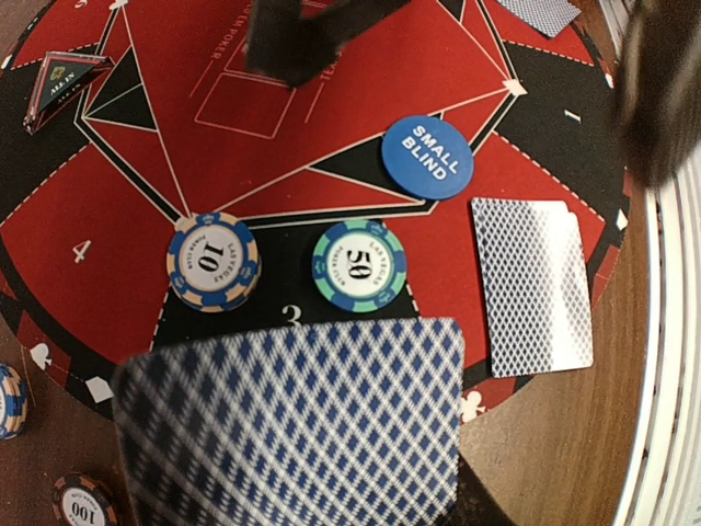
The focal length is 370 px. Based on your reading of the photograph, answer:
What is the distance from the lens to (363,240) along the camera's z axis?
15.6 centimetres

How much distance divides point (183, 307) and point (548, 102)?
0.242 meters

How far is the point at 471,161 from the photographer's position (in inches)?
7.03

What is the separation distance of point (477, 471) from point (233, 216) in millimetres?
166

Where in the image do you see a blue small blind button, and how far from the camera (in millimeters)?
[427,157], 176 millimeters

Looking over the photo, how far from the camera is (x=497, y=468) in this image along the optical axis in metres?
0.155

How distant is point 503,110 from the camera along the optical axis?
0.193 m

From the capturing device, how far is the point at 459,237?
17.2 cm

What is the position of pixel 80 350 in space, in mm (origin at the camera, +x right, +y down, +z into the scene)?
(-134, 36, 139)

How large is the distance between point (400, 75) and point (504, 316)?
0.469 ft

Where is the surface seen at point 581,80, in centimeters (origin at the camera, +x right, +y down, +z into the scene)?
(16.2, -14.2, 21.2)

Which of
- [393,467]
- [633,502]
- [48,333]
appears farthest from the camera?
[633,502]

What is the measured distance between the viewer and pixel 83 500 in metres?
0.118

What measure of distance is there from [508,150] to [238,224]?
148mm

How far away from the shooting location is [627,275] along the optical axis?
186mm

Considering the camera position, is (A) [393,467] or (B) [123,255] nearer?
(A) [393,467]

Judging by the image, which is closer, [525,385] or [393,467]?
[393,467]

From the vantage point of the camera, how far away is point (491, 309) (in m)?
0.166
